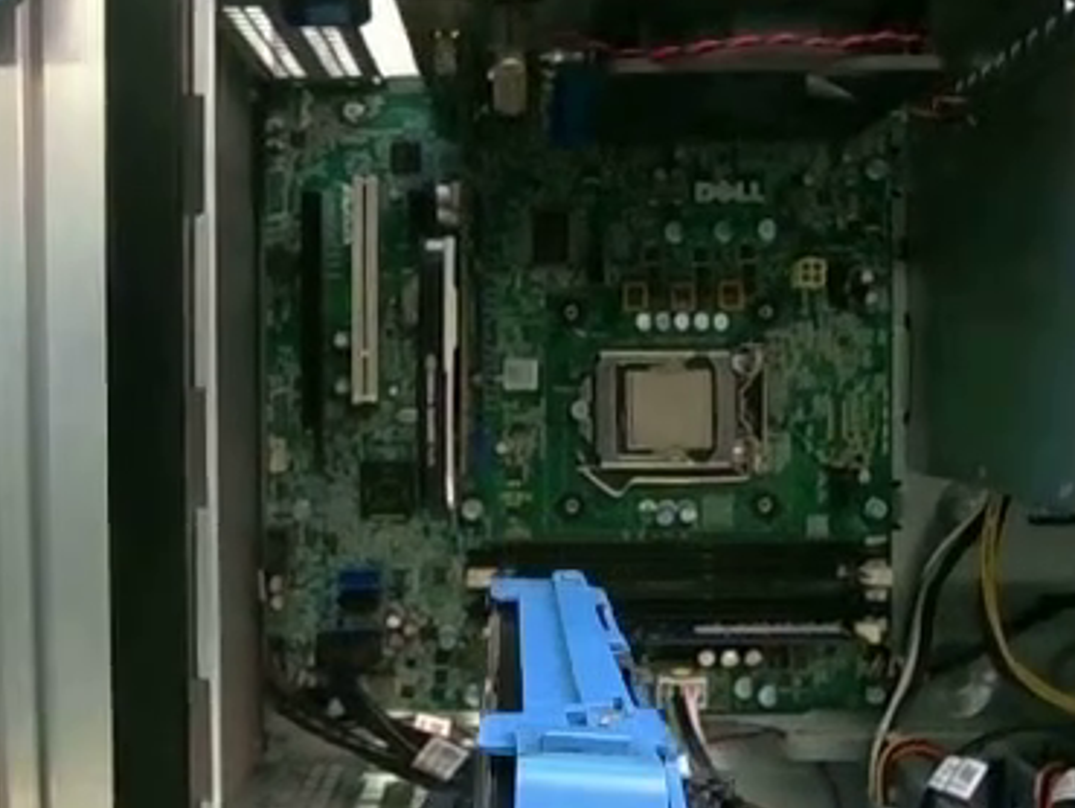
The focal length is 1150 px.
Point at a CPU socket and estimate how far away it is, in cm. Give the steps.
Position in the image: (672, 411)
Opposite edges: (594, 412), (759, 412)
Size in pixels = 759 − 594 = 165 px
True size ≈ 6.4 cm
Depth = focal length × true size ÷ size in pixels = 1150 × 6.4 ÷ 165 = 44.6 cm
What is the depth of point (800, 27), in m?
0.302
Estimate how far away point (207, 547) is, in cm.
29.6
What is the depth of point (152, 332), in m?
0.291
